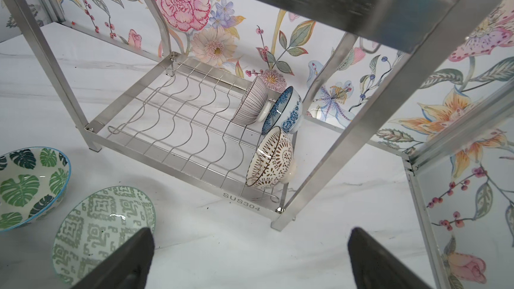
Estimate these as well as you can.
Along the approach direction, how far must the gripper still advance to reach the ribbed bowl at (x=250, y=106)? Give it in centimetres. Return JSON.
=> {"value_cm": 31.4}
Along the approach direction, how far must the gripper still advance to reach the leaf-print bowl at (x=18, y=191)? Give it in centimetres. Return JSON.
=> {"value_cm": 17.9}
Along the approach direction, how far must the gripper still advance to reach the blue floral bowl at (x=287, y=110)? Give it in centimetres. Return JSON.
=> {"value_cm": 29.4}
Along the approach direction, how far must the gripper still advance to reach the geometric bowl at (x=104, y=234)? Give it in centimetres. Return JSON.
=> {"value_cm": 14.1}
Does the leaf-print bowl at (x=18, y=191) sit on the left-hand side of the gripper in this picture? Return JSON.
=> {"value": true}
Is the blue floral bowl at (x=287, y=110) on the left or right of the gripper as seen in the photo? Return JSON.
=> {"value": "right"}
